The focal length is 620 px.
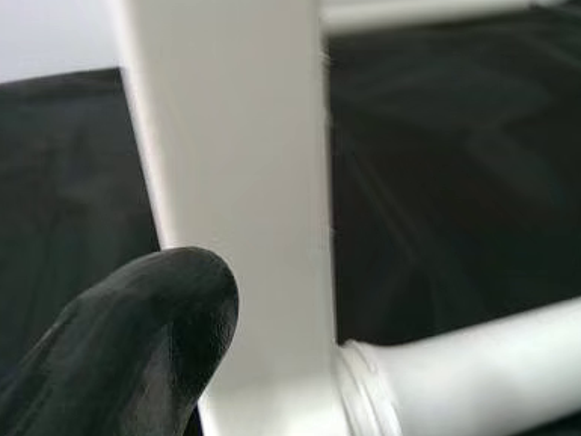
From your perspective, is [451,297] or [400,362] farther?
[451,297]

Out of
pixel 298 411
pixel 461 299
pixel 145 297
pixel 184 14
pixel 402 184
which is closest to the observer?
pixel 145 297

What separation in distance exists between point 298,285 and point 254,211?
0.02 m

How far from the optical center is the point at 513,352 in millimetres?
189

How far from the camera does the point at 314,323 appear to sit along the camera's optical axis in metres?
0.15

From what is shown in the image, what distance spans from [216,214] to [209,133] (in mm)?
19

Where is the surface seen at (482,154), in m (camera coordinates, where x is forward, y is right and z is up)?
(0.373, 0.120, 0.040)

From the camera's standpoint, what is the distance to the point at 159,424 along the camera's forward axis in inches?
2.86

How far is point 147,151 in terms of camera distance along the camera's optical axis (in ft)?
0.42

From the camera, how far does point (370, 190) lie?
350 mm

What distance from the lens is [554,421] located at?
0.20 m

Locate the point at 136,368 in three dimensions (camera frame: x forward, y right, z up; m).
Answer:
(0.068, -0.017, -0.016)

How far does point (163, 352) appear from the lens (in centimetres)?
7.5

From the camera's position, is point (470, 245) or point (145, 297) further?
point (470, 245)

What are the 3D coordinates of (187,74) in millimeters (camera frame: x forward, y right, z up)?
(119, -19, 27)

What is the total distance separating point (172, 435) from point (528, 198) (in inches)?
11.27

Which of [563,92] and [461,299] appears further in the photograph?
[563,92]

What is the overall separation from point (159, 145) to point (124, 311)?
5.8 cm

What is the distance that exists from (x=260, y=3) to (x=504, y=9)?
26.70 inches

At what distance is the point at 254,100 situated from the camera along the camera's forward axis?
0.12 m

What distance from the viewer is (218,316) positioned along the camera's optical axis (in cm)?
9.2

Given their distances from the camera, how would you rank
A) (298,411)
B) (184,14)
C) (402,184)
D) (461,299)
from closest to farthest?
(184,14) → (298,411) → (461,299) → (402,184)

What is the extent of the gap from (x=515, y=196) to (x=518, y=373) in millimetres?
162
